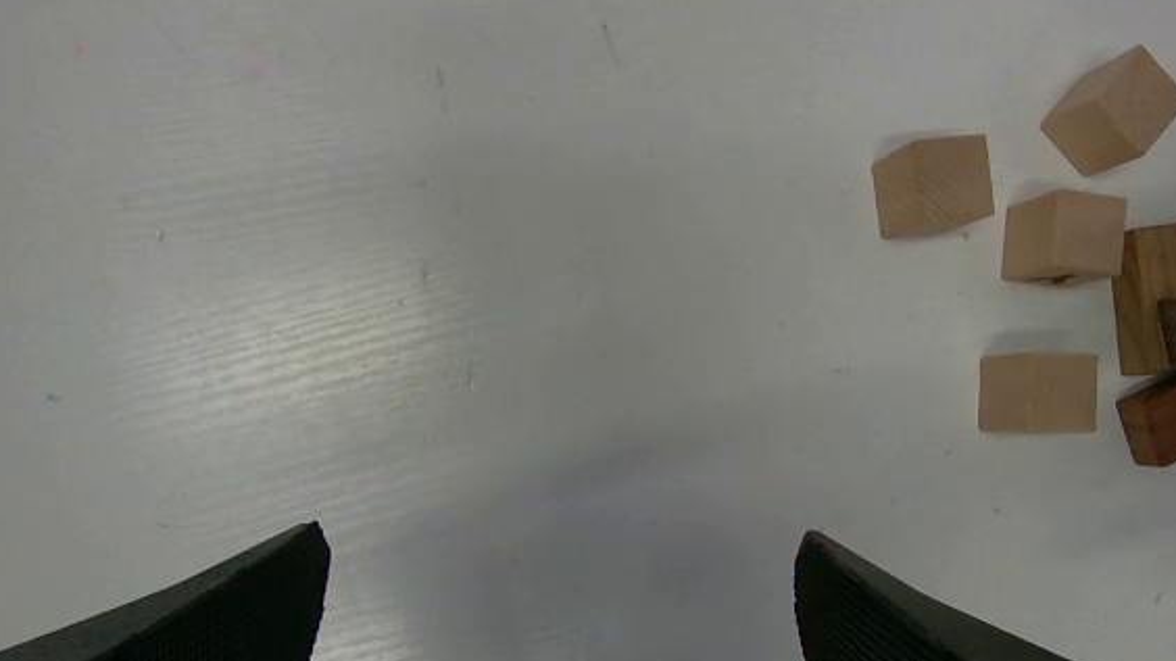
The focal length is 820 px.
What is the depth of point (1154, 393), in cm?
33.3
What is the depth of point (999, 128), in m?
0.328
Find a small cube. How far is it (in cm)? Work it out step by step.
Position in the image: (1064, 234)
Edges: (1060, 285), (1068, 189)
Size in the image = sqrt((1068 - 1060)^2 + (285 - 189)^2) = 96 px
Real size ≈ 3.6 cm
Depth = focal length * real size / size in the image = 820 * 3.6 / 96 = 30.8 cm
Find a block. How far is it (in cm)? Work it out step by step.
Position in the image: (1112, 117)
Edges: (1080, 79), (1147, 147)
Size in the image = sqrt((1147 - 1080)^2 + (147 - 79)^2) = 95 px
Real size ≈ 3.9 cm
Depth = focal length * real size / size in the image = 820 * 3.9 / 95 = 33.7 cm
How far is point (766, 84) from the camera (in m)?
0.310
